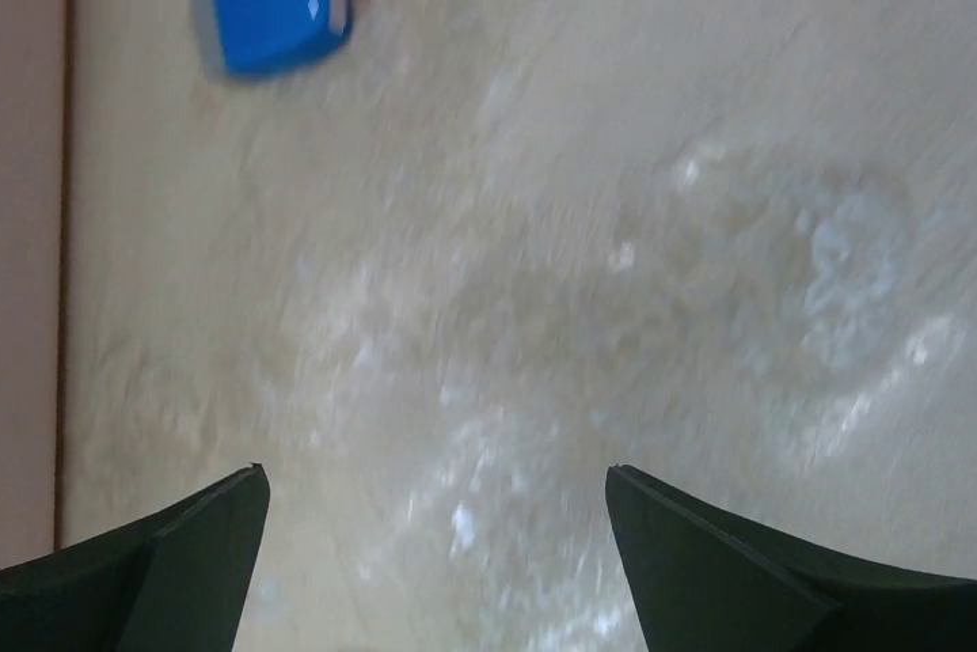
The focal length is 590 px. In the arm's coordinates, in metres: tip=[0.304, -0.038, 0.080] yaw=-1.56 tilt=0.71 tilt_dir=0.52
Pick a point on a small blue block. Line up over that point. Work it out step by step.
Small blue block: pixel (277, 34)
Going straight down, the gripper lands at: (512, 411)
Offset right in the picture ≈ -0.077 m
Offset up in the picture ≈ 0.129 m
Picture right, in the arm's axes = (cos(yaw), sin(yaw)) = (cos(-1.56), sin(-1.56)) = (0.011, -1.000)
Picture up, in the arm's axes = (-sin(yaw), cos(yaw)) = (1.000, 0.011)
Move = offset right × picture right + offset up × picture up = -0.077 × (0.011, -1.000) + 0.129 × (1.000, 0.011) = (0.128, 0.078) m
Target = tip + move = (0.304, -0.038) + (0.128, 0.078) = (0.432, 0.040) m
Length of the move = √(0.128² + 0.078²) = 0.150 m
Lined up before moving (within 0.02 m)? 0.150 ≥ 0.02, so no
